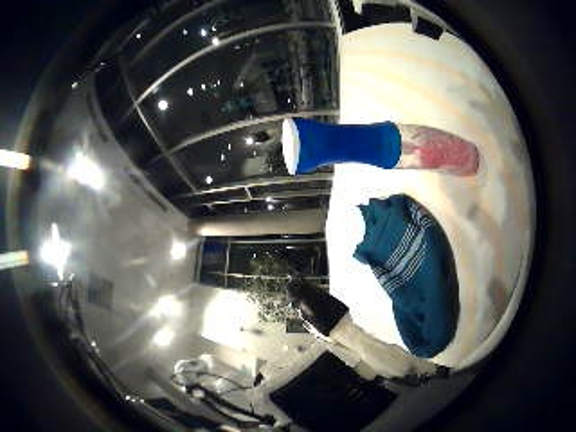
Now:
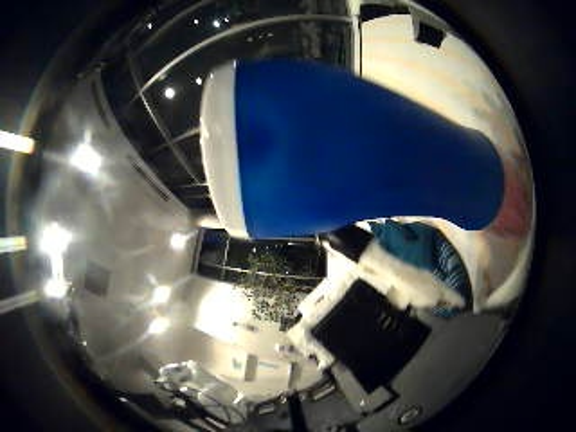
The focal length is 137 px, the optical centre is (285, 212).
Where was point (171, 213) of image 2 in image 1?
[171, 223]
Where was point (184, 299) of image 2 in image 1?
[187, 308]
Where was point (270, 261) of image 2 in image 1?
[272, 265]
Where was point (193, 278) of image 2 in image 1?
[195, 287]
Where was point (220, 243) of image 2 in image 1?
[221, 251]
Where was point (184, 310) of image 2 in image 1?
[188, 319]
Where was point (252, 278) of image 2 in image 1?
[256, 282]
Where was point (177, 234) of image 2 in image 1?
[177, 244]
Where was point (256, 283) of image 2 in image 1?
[260, 287]
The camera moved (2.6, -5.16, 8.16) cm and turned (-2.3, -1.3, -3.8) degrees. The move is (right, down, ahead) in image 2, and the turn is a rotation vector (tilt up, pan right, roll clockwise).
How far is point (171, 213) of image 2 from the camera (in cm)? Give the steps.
In image 1: (171, 223)
Lens distortion: too large to triangulate
Depth ≈ 301.2 cm
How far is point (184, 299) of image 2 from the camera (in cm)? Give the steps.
In image 1: (187, 308)
Lens distortion: too large to triangulate
Depth ≈ 287.7 cm
